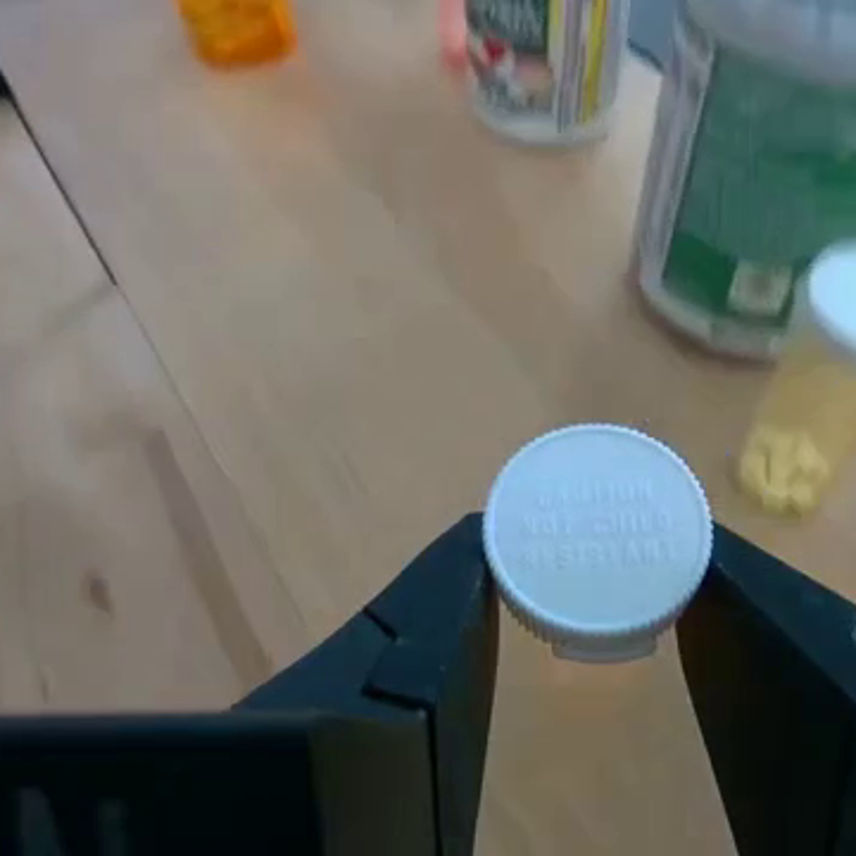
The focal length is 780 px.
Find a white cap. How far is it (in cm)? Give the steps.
Pixel: (602, 536)
Edges: (501, 468), (683, 605)
Size in the image = sqrt((683 - 501)**2 + (605 - 468)**2) = 228 px
Physical size ~ 2.6 cm
Distance from the camera = focal length * physical size / size in the image = 780 * 2.6 / 228 = 8.9 cm
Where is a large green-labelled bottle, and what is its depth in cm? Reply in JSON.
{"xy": [792, 165], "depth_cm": 14.8}
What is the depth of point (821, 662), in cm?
6.5
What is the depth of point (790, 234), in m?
0.16
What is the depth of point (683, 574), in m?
0.09
